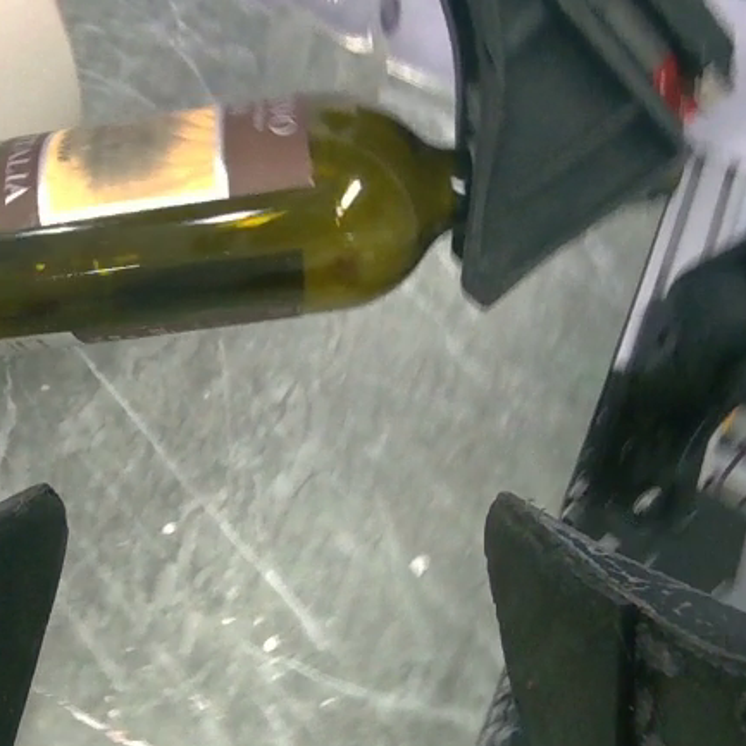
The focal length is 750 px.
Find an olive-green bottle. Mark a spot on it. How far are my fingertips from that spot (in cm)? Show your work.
Where the fingertips would meet: at (272, 505), depth ≈ 14.9 cm
Olive-green bottle: at (211, 216), depth ≈ 22.2 cm
Ahead = object depth - fingertip depth = 22.2 - 14.9 = 7.3 cm
Right of the fingertips ≈ -2.1 cm
Down from the fingertips ≈ -7.8 cm
Straight-line distance = sqrt(ahead^2 + right^2 + down^2) = sqrt(7.3^2 + (-2.1)^2 + (-7.8)^2) = 10.9 cm
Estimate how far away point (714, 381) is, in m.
0.45
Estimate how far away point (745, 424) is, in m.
0.54
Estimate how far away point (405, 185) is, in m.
0.23
